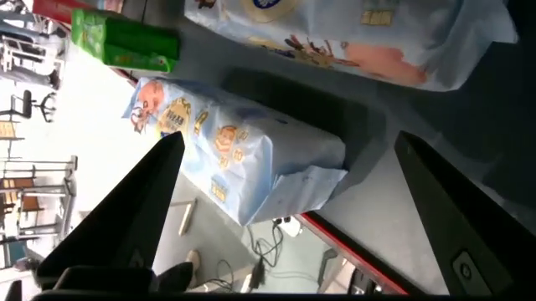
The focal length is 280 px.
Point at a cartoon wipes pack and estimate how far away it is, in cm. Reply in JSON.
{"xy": [263, 160], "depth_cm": 17.9}
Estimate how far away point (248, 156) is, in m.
0.183
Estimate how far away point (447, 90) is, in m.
0.193
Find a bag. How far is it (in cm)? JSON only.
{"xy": [131, 45], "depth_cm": 39.6}
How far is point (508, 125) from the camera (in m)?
0.175
